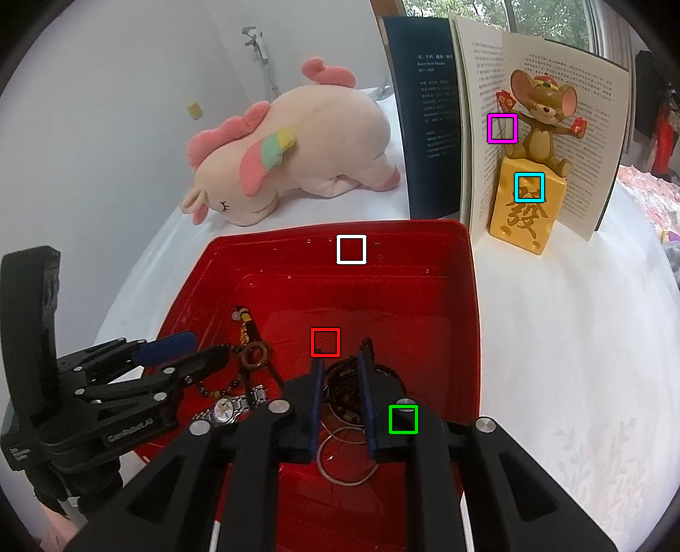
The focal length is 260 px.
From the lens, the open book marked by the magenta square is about 17 centimetres away.
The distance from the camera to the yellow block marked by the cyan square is 17 centimetres.
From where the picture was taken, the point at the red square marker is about 22 centimetres away.
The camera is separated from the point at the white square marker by 23 centimetres.
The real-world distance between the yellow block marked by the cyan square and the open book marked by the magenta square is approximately 6 centimetres.
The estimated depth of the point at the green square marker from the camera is 7 centimetres.
